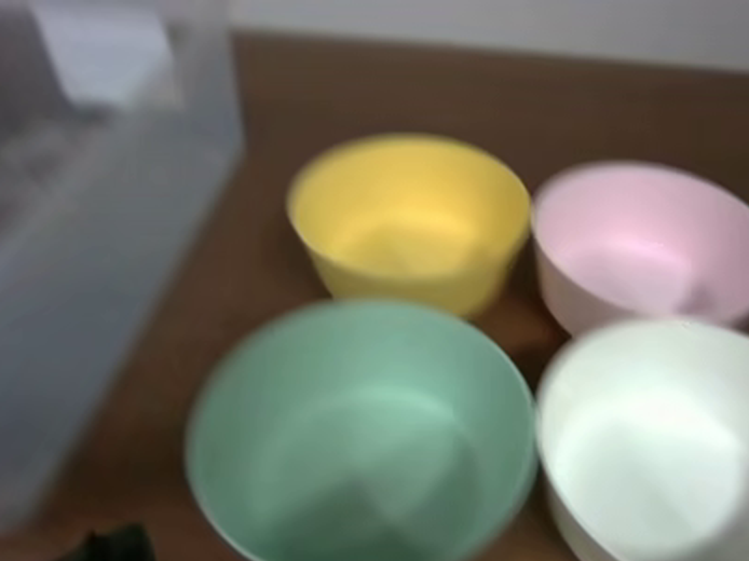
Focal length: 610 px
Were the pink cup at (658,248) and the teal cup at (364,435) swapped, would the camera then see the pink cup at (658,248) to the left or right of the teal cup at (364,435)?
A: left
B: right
A: left
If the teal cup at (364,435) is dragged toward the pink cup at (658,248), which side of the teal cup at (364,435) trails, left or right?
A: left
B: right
A: left
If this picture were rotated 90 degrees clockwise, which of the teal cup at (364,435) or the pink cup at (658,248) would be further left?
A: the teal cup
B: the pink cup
A: the teal cup
